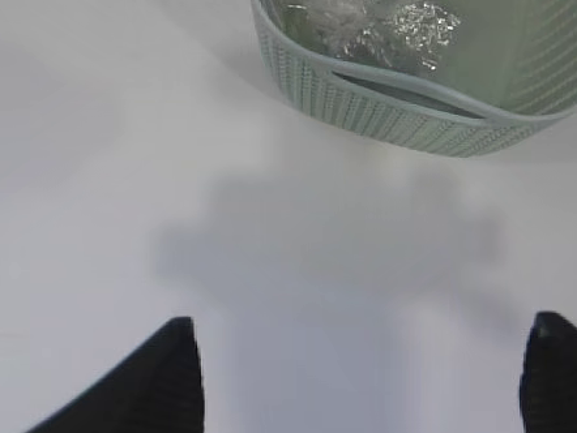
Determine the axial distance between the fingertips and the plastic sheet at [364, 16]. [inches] Approximately 9.1 in.
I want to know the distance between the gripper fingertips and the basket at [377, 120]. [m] Approximately 0.177 m.
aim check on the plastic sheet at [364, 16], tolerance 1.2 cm No.
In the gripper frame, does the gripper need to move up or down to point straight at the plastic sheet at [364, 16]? Up.
